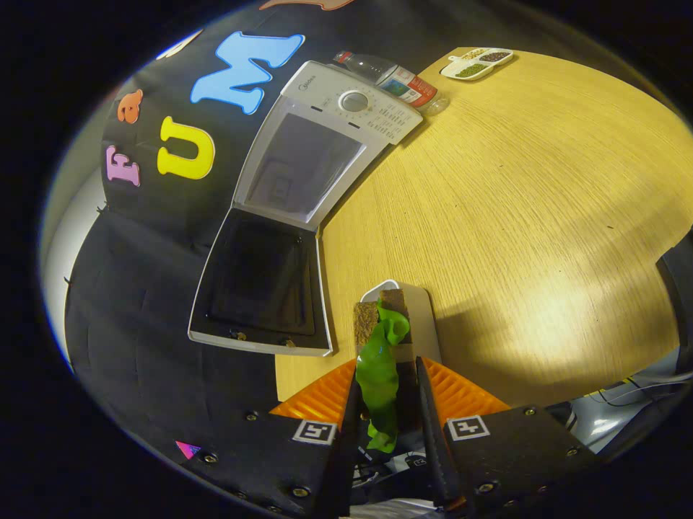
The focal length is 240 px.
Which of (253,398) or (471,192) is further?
(253,398)

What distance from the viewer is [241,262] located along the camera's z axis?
39.6cm

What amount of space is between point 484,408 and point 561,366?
0.115 metres

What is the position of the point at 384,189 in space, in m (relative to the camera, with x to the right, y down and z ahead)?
(0.059, -0.134, 0.371)

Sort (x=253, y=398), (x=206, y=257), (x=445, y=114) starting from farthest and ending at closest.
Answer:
(x=206, y=257) → (x=253, y=398) → (x=445, y=114)

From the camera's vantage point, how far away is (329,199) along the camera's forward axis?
491mm

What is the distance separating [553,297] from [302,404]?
192mm

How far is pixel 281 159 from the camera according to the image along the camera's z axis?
40.8cm

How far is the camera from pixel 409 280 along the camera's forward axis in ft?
0.924

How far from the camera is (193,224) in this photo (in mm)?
953

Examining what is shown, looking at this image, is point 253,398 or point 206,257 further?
point 206,257

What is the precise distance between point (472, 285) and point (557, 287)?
3.38 inches

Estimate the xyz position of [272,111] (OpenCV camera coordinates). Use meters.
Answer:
(-0.133, -0.273, 0.298)

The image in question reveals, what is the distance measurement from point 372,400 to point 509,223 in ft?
0.653

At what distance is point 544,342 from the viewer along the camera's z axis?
12.6cm

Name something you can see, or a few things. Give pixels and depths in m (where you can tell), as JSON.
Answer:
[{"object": "small white plate", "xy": [424, 317], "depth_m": 0.218}, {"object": "clear plastic bottle", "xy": [391, 78]}, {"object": "white divided dish", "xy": [476, 64]}, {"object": "round dial", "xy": [353, 101], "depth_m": 0.270}, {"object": "food", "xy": [380, 367]}, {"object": "bench", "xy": [539, 215], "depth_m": 0.151}]

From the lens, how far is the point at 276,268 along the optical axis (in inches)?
16.95

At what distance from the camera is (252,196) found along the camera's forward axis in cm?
48.1
